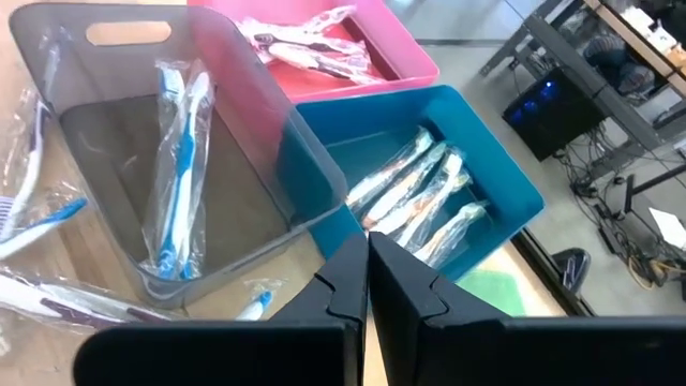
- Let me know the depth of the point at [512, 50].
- Roughly 272.9 cm.
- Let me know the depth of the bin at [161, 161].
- Roughly 24.9 cm.
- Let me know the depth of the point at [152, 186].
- Roughly 26.0 cm.
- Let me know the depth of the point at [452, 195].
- Roughly 41.4 cm.
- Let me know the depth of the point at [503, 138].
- Roughly 242.8 cm.
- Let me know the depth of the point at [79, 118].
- Roughly 26.2 cm.
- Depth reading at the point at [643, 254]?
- Roughly 242.0 cm.
